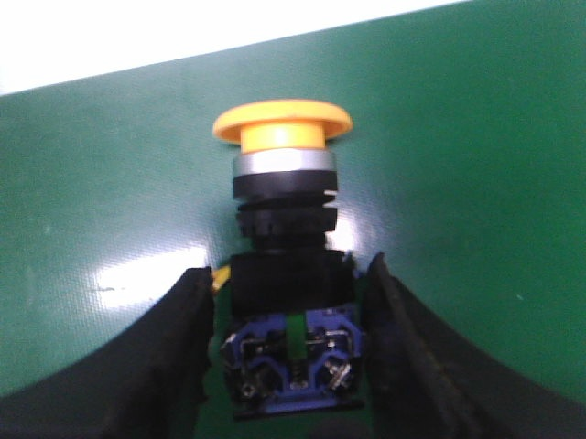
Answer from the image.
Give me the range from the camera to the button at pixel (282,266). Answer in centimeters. It's about 11.6 cm away.
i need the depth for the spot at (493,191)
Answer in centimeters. Looks like 15.2 cm.
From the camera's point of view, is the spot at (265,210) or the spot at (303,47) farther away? The spot at (303,47) is the farther one.
